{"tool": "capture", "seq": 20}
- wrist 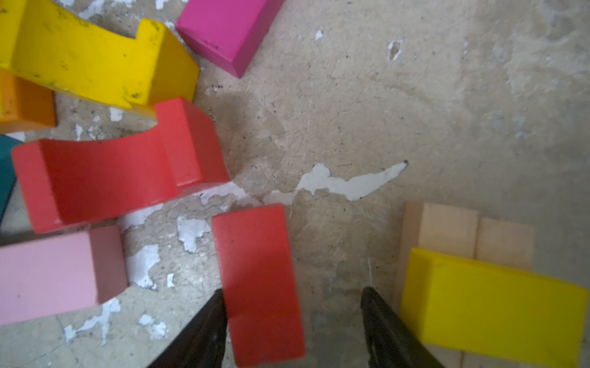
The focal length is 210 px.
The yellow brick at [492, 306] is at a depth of 0.071 m.
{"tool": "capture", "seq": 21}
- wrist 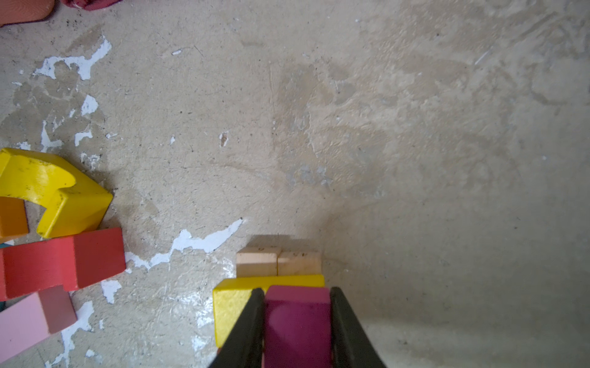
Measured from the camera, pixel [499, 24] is 0.123 m away.
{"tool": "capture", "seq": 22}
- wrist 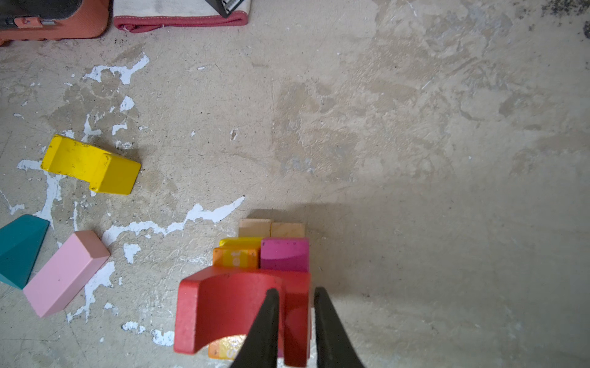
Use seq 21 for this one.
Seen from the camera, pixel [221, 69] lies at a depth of 0.144 m.
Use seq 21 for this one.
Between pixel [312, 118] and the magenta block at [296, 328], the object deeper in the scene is pixel [312, 118].
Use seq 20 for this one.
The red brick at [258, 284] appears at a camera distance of 0.085 m.
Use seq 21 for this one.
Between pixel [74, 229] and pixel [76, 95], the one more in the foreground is pixel [74, 229].
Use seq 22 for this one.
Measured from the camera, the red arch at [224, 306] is 0.105 m away.
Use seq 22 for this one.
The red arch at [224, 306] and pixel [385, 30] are 0.230 m apart.
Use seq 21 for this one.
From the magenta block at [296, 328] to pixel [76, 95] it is 0.218 m.
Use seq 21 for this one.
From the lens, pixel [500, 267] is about 0.117 m away.
